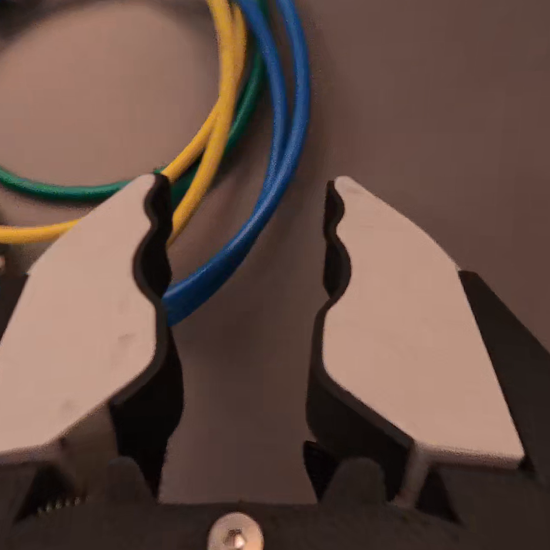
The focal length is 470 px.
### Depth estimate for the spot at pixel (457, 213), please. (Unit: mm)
Approximately 179 millimetres.

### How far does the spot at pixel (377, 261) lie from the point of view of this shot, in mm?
Approximately 96 millimetres.

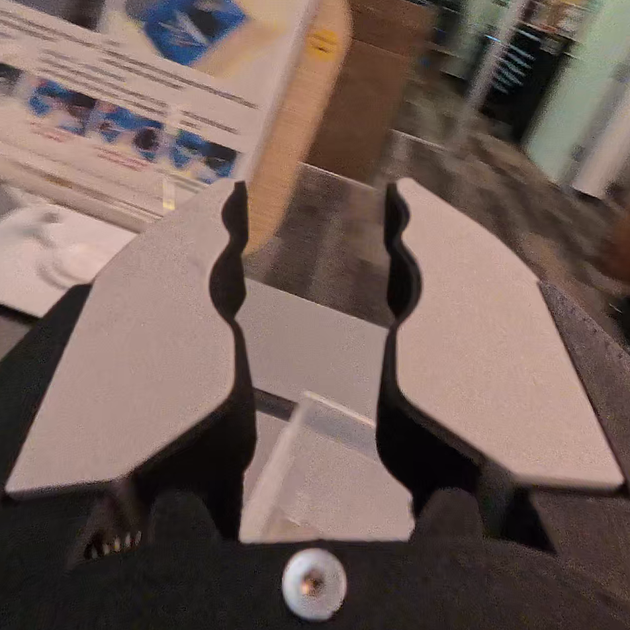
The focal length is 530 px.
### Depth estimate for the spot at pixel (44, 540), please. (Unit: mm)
Approximately 64 millimetres.

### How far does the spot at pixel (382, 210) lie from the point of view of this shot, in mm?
Approximately 2712 millimetres.

